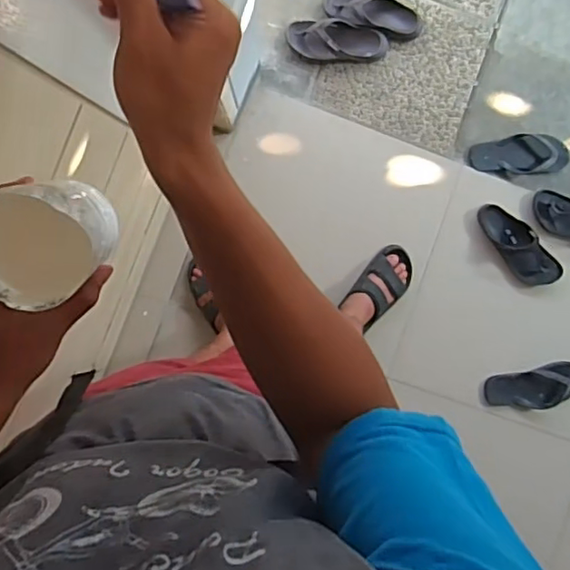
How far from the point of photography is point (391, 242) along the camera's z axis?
5.072ft

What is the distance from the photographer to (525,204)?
60.46 inches

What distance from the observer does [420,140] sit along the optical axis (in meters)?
1.528

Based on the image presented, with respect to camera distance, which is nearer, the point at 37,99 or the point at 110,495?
the point at 110,495

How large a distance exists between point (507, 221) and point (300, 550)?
1359 millimetres

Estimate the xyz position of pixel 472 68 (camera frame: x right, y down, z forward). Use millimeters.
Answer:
(519, -598, 1514)

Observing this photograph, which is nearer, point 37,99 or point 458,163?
point 37,99

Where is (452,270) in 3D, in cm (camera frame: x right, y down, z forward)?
(45.5, -4.6, 156.3)

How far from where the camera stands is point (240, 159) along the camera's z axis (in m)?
1.472

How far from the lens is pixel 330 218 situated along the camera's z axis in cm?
153.8

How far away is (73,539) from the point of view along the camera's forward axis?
0.337m

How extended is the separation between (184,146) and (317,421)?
0.742 ft

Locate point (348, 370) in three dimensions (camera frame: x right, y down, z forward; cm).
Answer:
(4.7, 5.9, 43.1)

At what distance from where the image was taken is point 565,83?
5.007ft

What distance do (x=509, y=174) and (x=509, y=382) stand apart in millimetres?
564

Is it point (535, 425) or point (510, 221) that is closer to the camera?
point (510, 221)

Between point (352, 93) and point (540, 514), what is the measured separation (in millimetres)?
1356

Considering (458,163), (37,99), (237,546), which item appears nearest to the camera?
(237,546)

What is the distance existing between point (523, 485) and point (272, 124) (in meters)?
1.265

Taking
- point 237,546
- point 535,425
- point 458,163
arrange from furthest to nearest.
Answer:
point 535,425, point 458,163, point 237,546

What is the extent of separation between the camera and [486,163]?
1528 millimetres

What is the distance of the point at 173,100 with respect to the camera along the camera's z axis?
1.080 ft

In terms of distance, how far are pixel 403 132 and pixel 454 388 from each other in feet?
2.334
